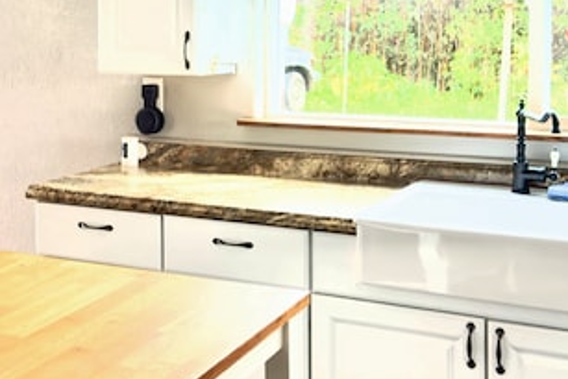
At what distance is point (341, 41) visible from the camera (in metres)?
3.55

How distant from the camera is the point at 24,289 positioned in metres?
2.15

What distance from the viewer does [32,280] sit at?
223 centimetres

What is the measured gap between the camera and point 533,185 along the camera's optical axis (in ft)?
10.3

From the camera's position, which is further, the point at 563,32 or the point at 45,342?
the point at 563,32

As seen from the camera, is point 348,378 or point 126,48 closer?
point 348,378

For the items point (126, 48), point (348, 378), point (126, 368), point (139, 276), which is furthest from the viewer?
point (126, 48)

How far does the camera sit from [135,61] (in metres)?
3.40

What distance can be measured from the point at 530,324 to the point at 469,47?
1.07 metres

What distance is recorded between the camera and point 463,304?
2.70 m

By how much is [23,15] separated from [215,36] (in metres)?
0.91

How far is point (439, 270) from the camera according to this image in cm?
262

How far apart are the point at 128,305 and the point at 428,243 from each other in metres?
0.86

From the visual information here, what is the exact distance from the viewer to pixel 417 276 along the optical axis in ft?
8.72

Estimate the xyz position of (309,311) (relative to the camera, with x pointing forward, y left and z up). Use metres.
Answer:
(2.91, -0.07, -0.33)

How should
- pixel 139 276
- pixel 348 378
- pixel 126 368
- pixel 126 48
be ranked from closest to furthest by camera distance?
pixel 126 368 → pixel 139 276 → pixel 348 378 → pixel 126 48

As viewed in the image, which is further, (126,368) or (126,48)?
(126,48)

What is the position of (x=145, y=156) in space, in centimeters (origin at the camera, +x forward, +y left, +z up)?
(371, 49, 12)

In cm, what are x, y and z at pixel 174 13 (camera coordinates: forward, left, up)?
(334, 34, 55)

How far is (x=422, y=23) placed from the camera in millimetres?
3434

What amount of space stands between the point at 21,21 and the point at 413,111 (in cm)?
150

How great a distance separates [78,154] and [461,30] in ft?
4.71

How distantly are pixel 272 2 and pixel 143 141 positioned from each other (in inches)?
26.1
